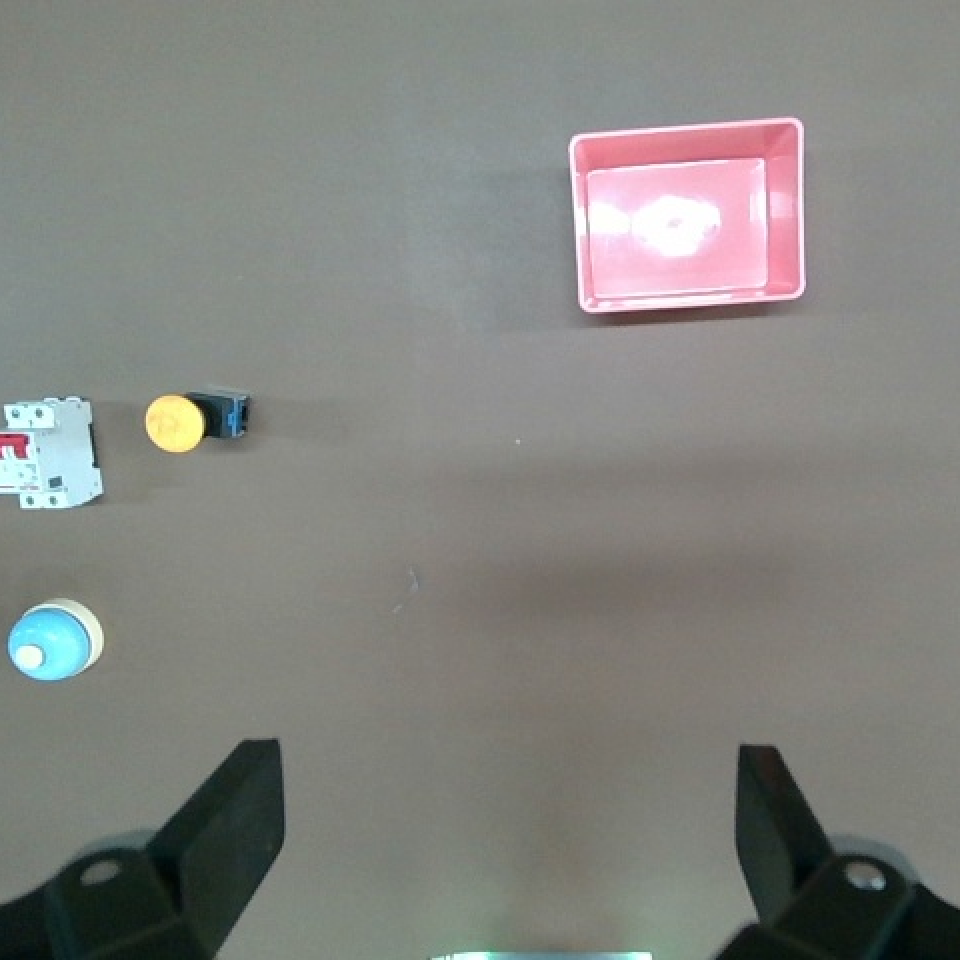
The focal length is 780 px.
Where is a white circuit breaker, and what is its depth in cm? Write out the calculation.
Pixel: (41, 461)
Edges: (33, 402), (49, 509)
Size in pixels = sqrt((49 - 33)**2 + (509 - 402)**2) = 108 px
Actual size ~ 7.8 cm
Depth = focal length * actual size / size in pixels = 780 * 7.8 / 108 = 56.3 cm
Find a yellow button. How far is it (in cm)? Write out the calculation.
Pixel: (175, 421)
Edges: (153, 402), (195, 444)
Size in pixels = sqrt((195 - 153)**2 + (444 - 402)**2) = 59 px
Actual size ~ 4.0 cm
Depth = focal length * actual size / size in pixels = 780 * 4.0 / 59 = 52.9 cm
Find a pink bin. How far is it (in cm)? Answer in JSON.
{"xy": [687, 211], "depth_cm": 54.8}
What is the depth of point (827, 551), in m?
0.599
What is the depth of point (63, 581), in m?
0.624
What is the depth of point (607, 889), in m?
0.666
